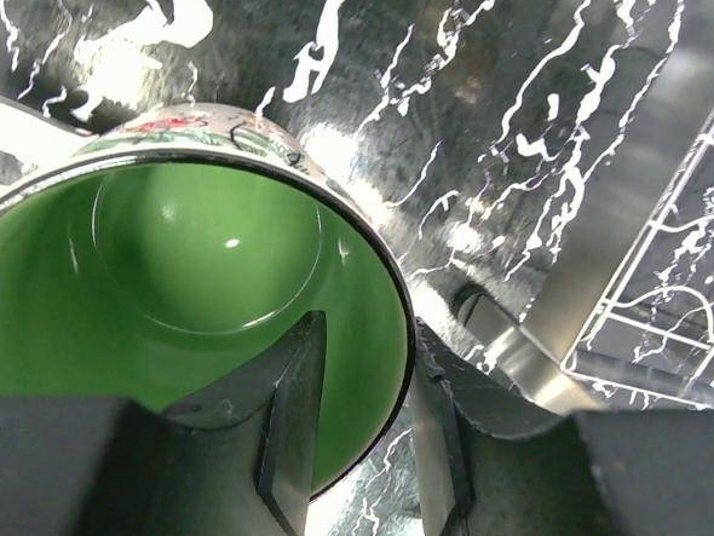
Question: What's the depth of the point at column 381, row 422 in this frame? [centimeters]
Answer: ~13.2 cm

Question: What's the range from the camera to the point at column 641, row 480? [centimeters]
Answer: ~3.2 cm

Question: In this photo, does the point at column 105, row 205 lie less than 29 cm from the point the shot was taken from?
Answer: yes

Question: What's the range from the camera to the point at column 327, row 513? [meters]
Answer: ~0.283 m

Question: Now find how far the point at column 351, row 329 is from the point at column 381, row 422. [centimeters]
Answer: ~3.7 cm

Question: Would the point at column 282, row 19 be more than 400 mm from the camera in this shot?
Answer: no

